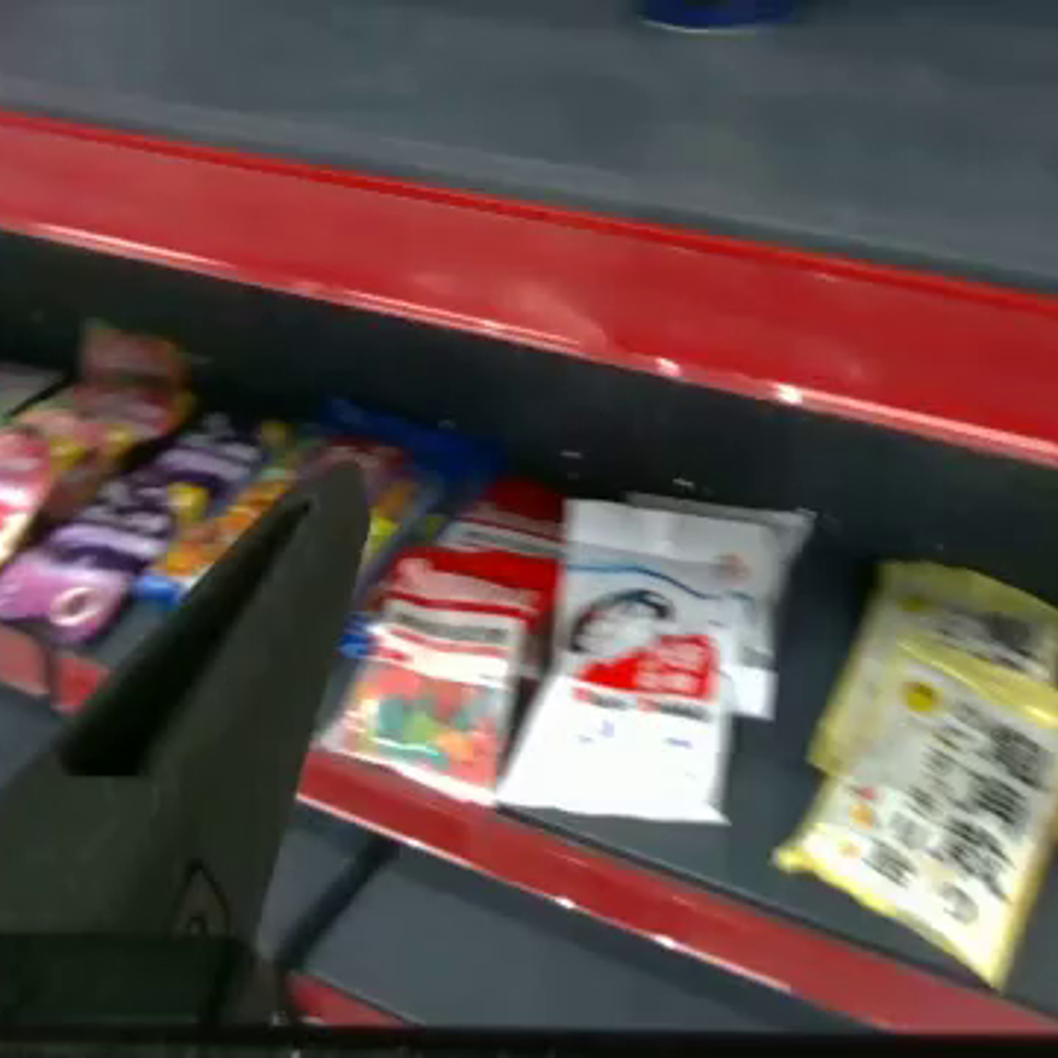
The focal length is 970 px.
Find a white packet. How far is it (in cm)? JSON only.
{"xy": [624, 739], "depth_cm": 61.7}
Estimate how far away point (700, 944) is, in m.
0.589
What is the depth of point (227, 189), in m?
0.314
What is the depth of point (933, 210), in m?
0.270
